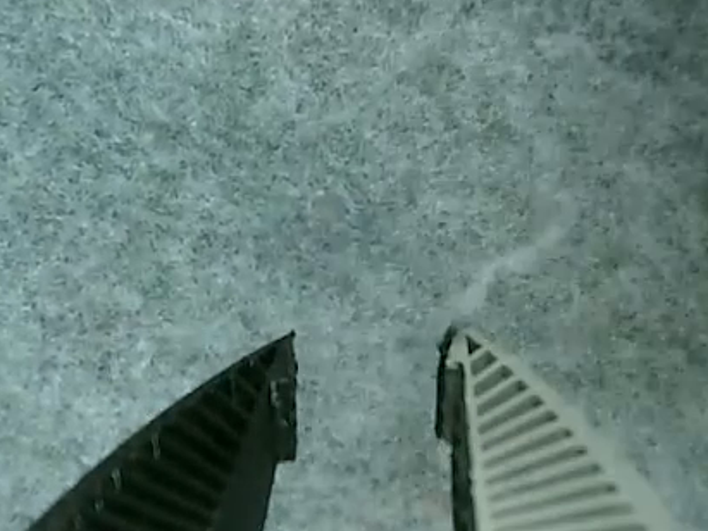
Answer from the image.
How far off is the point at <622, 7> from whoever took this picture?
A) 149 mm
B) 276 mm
A)
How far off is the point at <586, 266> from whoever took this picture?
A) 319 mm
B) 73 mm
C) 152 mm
C)
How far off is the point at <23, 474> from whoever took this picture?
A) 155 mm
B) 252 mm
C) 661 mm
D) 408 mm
A)
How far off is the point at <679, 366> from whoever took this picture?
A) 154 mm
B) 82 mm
A)
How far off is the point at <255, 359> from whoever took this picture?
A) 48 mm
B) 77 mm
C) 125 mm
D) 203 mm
C)
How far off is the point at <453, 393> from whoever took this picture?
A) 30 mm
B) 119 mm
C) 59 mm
B)
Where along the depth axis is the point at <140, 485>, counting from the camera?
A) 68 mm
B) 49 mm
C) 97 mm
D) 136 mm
C)
